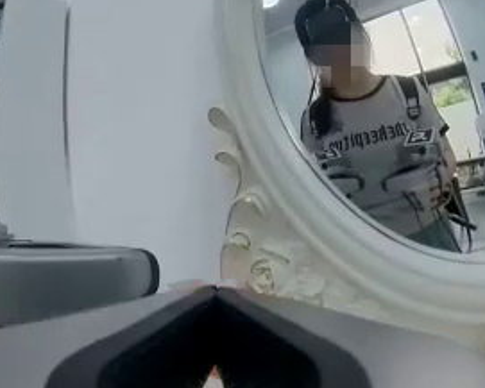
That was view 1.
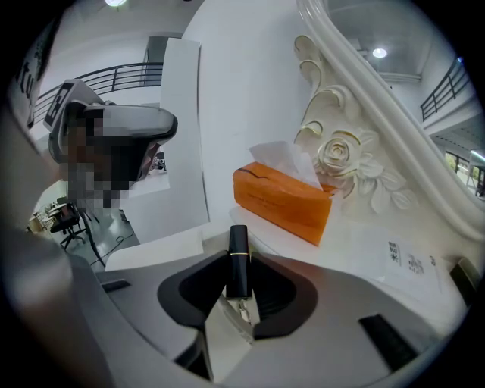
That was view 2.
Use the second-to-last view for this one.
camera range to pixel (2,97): 65.0 cm.
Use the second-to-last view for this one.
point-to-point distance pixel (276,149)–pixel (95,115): 57.4 cm.
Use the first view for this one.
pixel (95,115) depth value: 64.5 cm.
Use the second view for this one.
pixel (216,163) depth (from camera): 57.4 cm.
